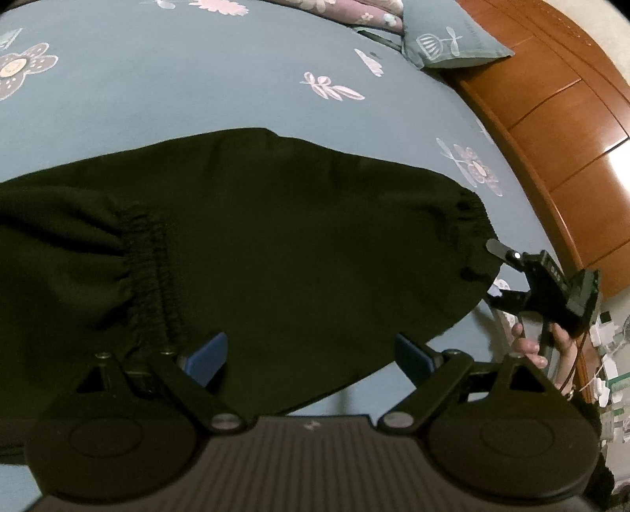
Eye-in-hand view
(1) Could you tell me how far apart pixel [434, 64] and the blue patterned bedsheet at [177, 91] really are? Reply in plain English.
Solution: Straight-line distance, pixel [434, 64] to the blue patterned bedsheet at [177, 91]: 87.1 centimetres.
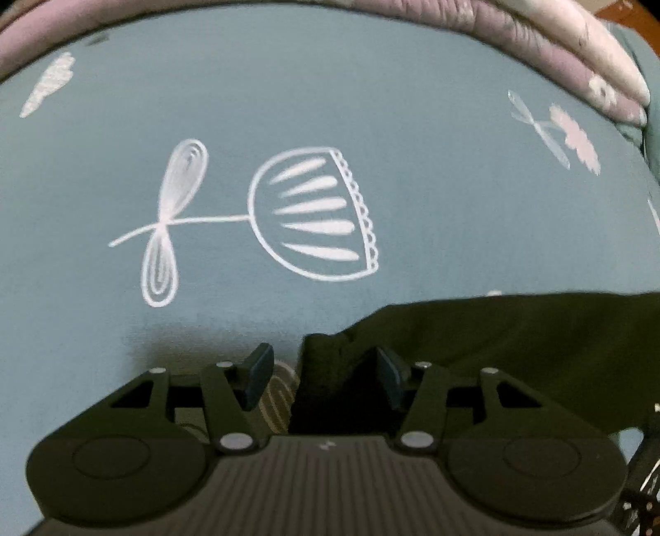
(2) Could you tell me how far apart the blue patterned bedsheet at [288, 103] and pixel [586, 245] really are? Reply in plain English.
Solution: Straight-line distance, the blue patterned bedsheet at [288, 103] to pixel [586, 245]: 36.6 centimetres.
